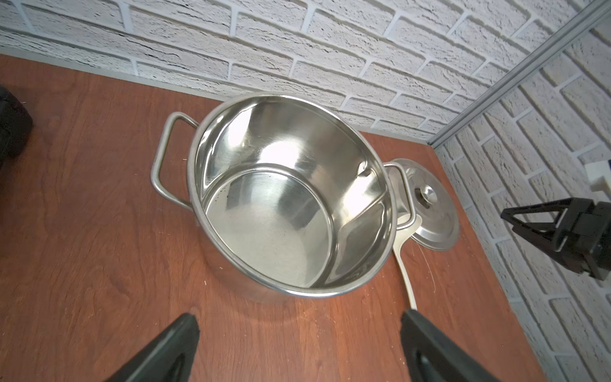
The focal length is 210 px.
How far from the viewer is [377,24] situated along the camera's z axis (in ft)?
1.423

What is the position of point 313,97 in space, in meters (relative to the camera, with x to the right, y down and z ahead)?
(0.033, -0.238, 0.552)

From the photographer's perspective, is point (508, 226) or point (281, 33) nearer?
point (281, 33)

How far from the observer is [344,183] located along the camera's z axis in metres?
0.375

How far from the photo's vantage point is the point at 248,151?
36.0 centimetres

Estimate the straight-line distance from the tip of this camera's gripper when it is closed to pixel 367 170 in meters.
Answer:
0.272

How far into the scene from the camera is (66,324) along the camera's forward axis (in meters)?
0.242

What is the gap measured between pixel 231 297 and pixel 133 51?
463 mm

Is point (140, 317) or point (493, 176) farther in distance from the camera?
point (493, 176)

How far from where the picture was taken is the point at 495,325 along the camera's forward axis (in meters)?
0.492

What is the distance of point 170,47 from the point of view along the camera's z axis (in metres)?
0.414

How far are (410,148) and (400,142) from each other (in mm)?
39

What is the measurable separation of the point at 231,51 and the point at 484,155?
2.443ft

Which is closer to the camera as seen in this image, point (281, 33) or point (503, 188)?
point (281, 33)

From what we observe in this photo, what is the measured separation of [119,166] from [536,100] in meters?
0.938

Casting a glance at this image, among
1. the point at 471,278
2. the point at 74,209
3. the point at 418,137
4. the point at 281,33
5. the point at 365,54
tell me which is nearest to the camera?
the point at 74,209

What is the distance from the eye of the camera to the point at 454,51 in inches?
20.05

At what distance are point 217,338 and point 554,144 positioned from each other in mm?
825

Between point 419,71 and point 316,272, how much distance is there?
523mm

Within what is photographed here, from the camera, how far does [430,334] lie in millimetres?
76

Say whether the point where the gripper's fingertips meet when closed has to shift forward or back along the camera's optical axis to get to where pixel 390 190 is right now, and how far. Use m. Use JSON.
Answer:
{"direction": "forward", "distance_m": 0.202}

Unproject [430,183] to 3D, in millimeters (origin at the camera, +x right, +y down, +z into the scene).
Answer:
(373, -35, 617)

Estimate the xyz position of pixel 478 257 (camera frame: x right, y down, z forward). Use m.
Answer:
(0.475, 0.153, 0.574)

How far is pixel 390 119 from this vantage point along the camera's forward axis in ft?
2.138

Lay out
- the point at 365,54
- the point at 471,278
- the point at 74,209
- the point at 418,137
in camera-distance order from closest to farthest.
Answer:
the point at 74,209 < the point at 365,54 < the point at 471,278 < the point at 418,137

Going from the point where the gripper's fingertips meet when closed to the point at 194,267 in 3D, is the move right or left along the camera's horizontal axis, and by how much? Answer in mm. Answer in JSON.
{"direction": "left", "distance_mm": 156}

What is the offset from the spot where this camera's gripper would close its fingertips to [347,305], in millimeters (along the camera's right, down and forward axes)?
(81, 130, 283)
